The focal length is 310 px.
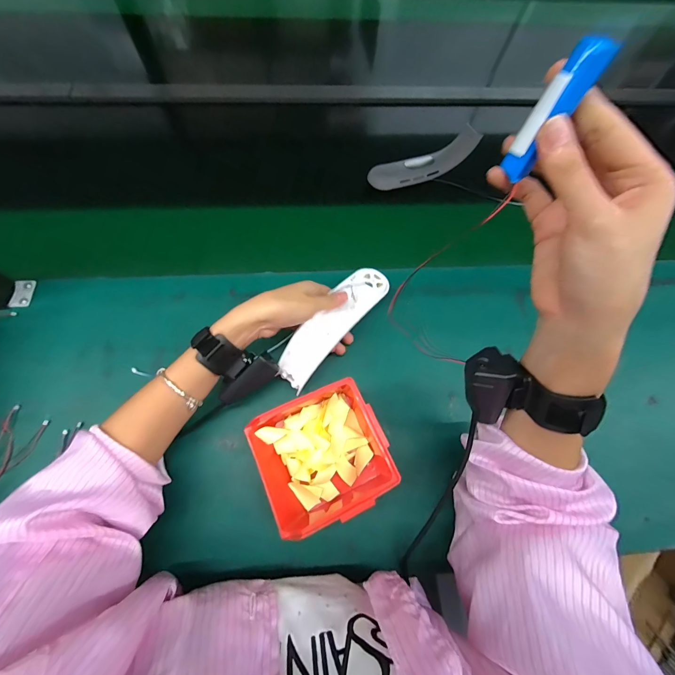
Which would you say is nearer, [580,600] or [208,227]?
[580,600]

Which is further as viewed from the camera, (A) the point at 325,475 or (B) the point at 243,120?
(B) the point at 243,120

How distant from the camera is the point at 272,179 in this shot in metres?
1.13

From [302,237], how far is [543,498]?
1.621 feet

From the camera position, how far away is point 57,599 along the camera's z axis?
20.0cm

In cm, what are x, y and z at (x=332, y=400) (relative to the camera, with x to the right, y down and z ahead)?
(-0.7, 7.3, 37.7)

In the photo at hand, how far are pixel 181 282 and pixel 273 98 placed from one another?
475mm

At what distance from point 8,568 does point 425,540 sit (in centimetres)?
36.0

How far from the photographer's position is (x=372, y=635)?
0.23 metres

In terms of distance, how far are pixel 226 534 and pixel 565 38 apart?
1.78 m

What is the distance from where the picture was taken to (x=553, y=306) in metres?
0.21

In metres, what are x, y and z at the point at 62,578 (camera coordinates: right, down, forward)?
(-0.186, 0.161, 0.211)

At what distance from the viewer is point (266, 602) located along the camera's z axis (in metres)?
0.25

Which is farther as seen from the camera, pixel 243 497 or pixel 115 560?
pixel 243 497

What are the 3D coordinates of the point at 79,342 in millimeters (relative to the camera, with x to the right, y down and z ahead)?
(-343, 5, 403)

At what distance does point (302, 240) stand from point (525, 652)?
0.55 m

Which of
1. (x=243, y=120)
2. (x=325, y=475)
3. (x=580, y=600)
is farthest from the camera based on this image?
(x=243, y=120)

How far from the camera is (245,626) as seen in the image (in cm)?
22.5

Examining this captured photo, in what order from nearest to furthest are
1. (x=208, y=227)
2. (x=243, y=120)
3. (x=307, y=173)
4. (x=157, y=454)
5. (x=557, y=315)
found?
(x=557, y=315)
(x=157, y=454)
(x=208, y=227)
(x=243, y=120)
(x=307, y=173)

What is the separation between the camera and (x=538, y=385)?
0.24 metres

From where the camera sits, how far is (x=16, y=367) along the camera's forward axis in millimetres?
392

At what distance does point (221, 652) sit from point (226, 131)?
1.23 metres

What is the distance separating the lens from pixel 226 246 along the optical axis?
0.51 meters
